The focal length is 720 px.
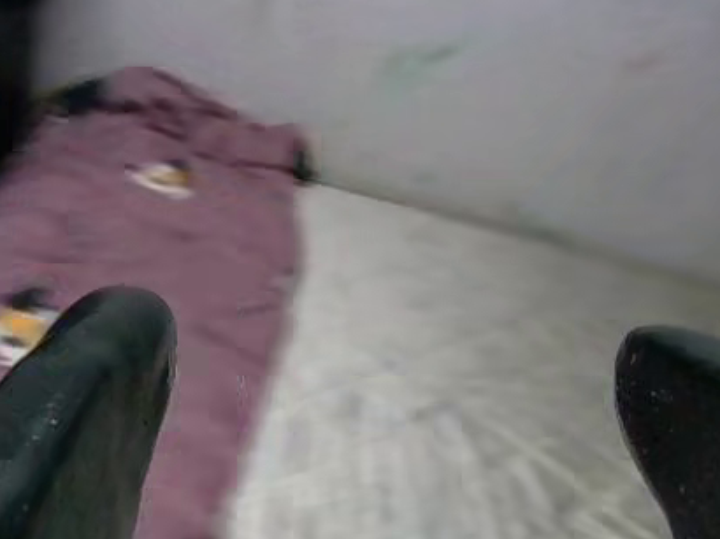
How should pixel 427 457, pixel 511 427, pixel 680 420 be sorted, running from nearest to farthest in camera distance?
pixel 680 420, pixel 427 457, pixel 511 427

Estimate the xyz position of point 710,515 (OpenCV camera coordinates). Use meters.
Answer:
(0.039, 0.028, 0.080)

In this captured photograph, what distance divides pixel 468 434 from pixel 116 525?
77.8cm

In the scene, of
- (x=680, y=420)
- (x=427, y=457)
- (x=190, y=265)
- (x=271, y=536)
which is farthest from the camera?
(x=190, y=265)

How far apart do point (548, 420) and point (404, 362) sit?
0.196 meters

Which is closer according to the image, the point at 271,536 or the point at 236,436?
the point at 271,536

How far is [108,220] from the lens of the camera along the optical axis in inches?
38.97

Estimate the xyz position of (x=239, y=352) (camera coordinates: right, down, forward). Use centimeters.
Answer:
(-14.0, 9.6, 82.1)

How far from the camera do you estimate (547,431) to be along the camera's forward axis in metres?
0.877

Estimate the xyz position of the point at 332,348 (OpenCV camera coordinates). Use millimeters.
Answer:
(-36, 102, 914)

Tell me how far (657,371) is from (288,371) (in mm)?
770

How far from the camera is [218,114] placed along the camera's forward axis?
54.24 inches

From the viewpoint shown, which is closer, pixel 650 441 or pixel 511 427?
pixel 650 441

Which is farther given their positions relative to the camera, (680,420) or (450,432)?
(450,432)

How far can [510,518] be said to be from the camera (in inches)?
28.19

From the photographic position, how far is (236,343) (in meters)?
0.836

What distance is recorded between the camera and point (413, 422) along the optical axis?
0.821 m

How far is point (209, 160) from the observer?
1.288 meters

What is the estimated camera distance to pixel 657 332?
0.098 metres

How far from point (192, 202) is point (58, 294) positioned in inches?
12.74

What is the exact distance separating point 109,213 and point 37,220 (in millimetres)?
100

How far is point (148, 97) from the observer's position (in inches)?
52.11

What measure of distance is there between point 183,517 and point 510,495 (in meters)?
0.354
